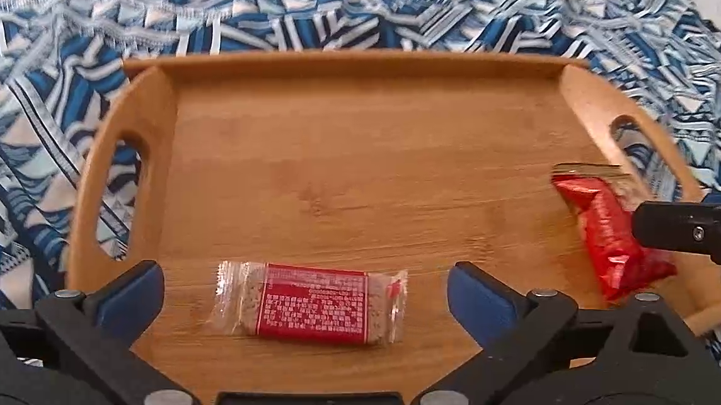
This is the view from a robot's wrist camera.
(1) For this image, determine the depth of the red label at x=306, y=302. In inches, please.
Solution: approx. 7.8 inches
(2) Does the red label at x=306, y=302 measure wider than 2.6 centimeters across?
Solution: yes
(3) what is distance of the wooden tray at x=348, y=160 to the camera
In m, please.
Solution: approx. 0.277 meters
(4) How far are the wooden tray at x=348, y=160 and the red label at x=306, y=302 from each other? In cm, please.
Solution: approx. 10.2 centimeters
